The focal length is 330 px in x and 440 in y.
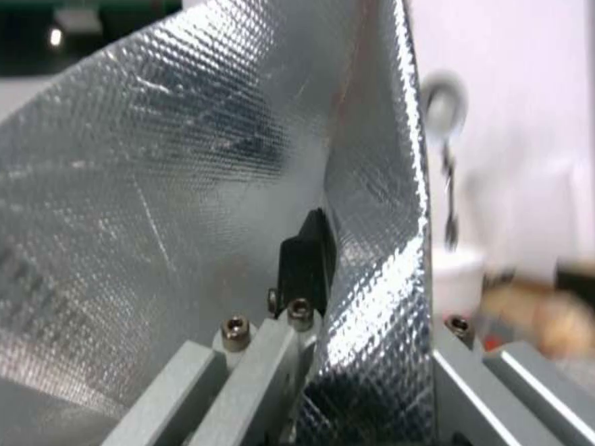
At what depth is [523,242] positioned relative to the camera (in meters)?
0.851

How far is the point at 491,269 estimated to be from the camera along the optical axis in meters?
0.963

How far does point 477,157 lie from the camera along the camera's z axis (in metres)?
0.977

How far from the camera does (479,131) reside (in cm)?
96.4

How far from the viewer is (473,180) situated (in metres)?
1.003

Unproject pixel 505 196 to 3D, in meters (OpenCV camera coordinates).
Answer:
(0.573, -0.056, 0.899)

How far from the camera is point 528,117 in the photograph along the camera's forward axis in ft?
2.680

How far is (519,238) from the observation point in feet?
2.851

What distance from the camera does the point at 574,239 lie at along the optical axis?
731 millimetres

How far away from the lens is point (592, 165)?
71.8 centimetres
